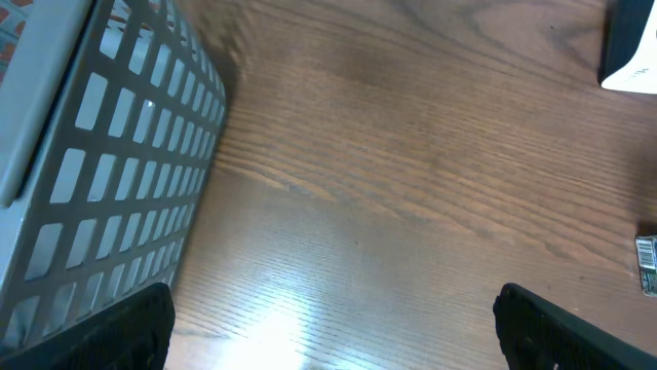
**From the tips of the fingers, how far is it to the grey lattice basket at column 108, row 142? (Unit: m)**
~0.155 meters

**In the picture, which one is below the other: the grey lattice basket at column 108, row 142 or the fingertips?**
the fingertips

